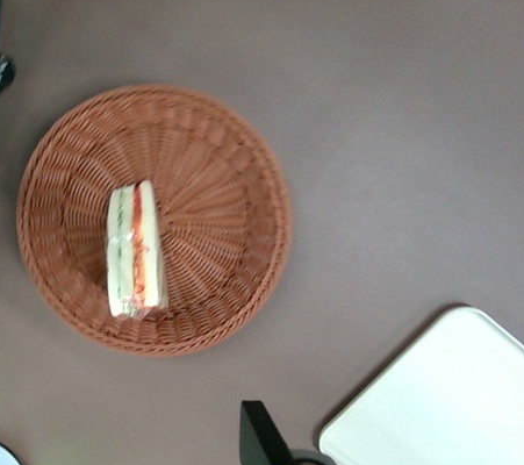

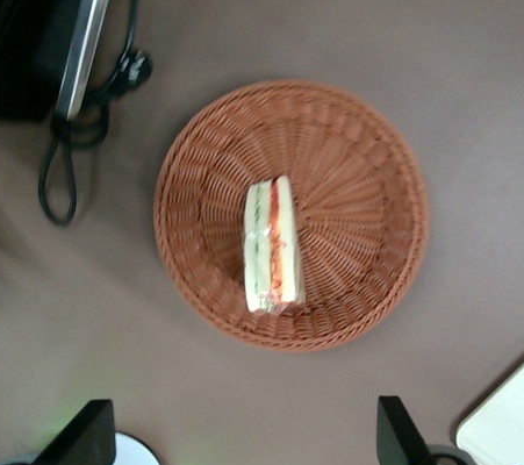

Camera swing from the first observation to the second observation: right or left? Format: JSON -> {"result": "left"}
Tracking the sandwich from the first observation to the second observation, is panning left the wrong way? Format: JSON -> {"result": "yes"}
